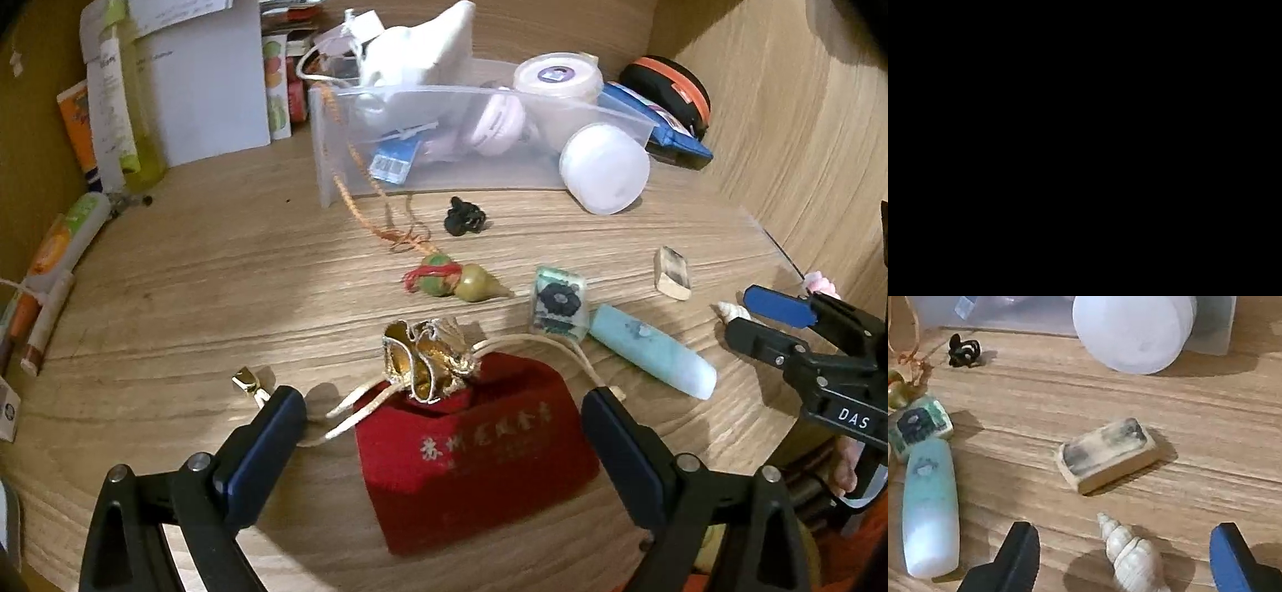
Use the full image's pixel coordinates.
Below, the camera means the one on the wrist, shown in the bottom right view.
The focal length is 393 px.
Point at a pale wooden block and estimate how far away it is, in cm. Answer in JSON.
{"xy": [1110, 452], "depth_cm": 16.2}
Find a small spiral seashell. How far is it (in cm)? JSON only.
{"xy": [1136, 565], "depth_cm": 11.9}
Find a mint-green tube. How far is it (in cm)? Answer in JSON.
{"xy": [930, 509], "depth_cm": 13.7}
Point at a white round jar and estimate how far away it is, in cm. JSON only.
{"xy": [1135, 312], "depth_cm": 19.9}
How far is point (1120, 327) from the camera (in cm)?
20.6
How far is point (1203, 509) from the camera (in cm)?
15.1
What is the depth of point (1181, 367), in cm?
22.8
